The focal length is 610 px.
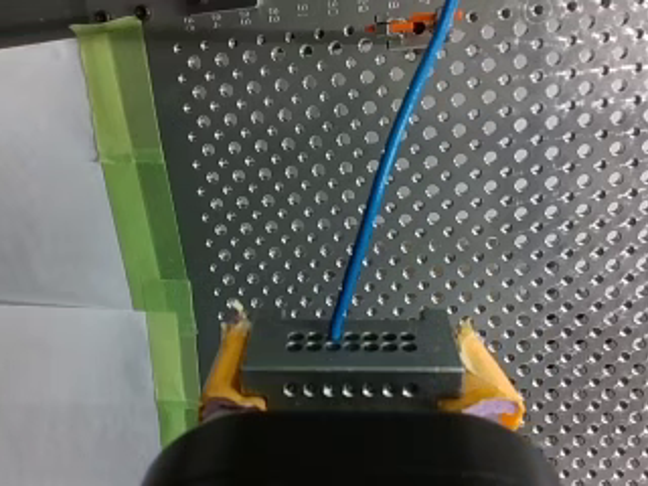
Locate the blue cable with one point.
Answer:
(387, 173)

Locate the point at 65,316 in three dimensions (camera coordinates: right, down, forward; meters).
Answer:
(-0.214, 0.062, 0.513)

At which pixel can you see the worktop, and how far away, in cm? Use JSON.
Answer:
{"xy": [618, 252], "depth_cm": 41.6}

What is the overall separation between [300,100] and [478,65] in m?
0.122

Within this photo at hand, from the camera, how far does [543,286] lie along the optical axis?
0.432 m

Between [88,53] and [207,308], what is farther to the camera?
[207,308]

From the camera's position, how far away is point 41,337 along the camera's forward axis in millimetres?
526

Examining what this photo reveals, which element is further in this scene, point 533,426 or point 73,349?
point 73,349

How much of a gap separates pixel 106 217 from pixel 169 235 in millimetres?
51

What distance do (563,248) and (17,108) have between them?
413mm

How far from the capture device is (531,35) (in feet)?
1.276

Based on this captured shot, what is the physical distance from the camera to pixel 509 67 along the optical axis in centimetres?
39.7

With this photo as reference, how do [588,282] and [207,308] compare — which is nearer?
[588,282]

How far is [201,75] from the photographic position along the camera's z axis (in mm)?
435

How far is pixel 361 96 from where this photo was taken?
0.419 meters

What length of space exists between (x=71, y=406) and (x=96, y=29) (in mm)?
320

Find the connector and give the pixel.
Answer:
[353,355]

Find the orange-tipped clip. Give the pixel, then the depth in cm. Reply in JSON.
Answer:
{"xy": [403, 25], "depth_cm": 39.7}

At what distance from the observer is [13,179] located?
48.7 cm

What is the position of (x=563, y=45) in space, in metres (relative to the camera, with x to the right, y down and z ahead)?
(0.152, -0.125, 0.387)

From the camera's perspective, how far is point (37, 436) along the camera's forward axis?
0.571m
